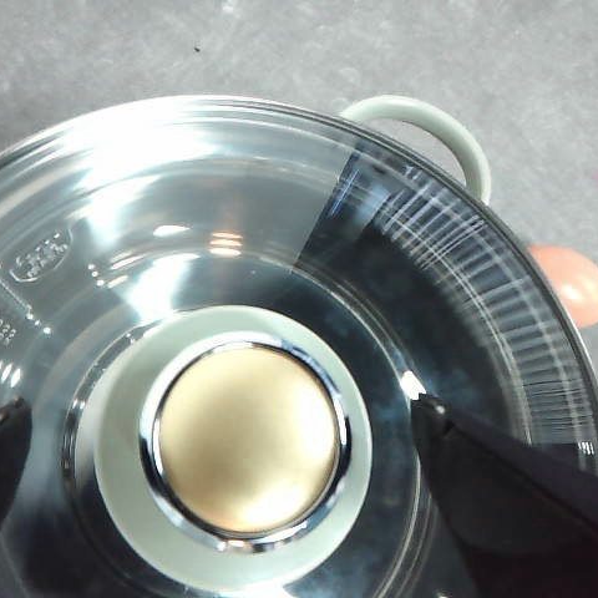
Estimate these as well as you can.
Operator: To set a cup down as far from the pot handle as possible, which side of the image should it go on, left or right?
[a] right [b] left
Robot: b
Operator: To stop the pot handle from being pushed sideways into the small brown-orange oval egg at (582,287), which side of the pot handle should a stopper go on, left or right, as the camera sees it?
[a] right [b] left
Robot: a
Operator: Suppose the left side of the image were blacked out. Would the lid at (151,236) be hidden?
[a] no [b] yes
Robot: b
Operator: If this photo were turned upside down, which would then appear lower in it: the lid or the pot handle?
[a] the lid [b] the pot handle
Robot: b
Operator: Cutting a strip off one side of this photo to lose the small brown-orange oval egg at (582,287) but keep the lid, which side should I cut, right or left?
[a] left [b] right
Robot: b
